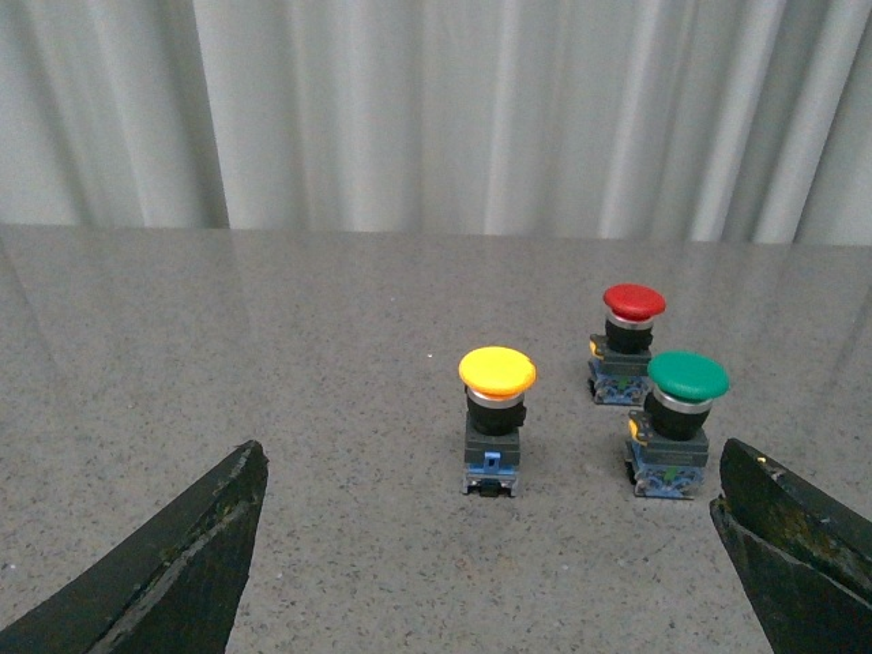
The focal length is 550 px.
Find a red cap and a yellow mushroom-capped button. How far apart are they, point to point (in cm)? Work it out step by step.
Red cap: pixel (634, 303), depth ≈ 33.9 cm
Yellow mushroom-capped button: pixel (495, 371), depth ≈ 27.4 cm
Offset in the image plane ≈ 10.2 cm
Depth offset = 33.9 - 27.4 = 6.5 cm
Distance = √(offset in the image plane² + depth offset²) = √(10.2² + 6.5²) = 12.1 cm
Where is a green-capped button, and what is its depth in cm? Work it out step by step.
Position in the image: (686, 375)
Opposite edges: (650, 376), (726, 376)
Size in pixels = 726 - 650 = 76 px
Real size ≈ 3.6 cm
Distance = focal length · real size / size in pixels = 550 · 3.6 / 76 = 26.1 cm
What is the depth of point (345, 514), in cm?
28.6
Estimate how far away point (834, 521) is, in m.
0.07
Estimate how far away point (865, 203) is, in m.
0.64
